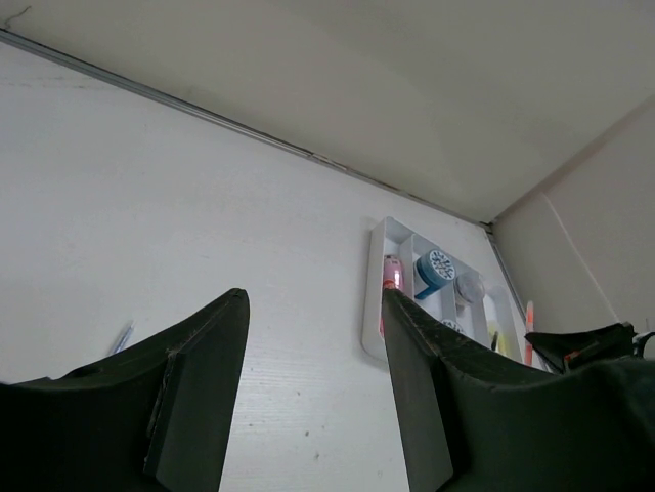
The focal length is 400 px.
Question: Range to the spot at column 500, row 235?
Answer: 106.9 cm

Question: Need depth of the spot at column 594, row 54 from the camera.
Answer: 70.5 cm

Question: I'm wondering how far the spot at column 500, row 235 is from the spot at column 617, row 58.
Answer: 46.9 cm

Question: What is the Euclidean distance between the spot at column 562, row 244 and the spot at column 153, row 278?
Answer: 87.1 cm

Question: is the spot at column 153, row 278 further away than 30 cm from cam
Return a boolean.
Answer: true

